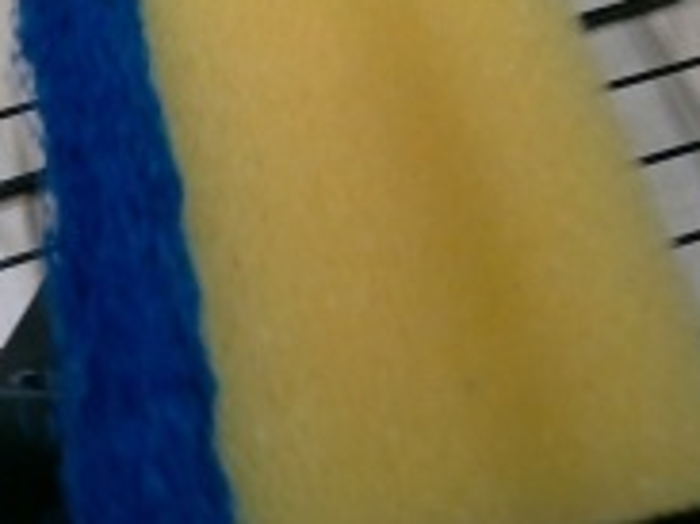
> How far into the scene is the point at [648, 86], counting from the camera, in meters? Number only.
0.22
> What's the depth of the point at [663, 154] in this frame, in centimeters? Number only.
21
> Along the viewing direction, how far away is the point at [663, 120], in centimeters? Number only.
22
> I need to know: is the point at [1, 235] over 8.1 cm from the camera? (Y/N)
Y.
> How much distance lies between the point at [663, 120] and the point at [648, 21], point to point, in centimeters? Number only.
3
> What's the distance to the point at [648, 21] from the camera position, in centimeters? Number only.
23
